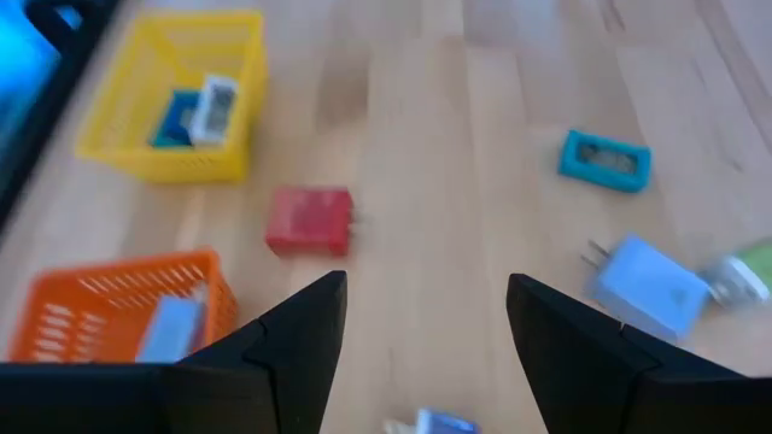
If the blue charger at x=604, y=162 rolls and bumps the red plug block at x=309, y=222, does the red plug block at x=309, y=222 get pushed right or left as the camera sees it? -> left
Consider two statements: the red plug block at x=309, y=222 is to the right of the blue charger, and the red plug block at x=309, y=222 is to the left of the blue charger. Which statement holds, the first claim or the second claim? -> the second claim
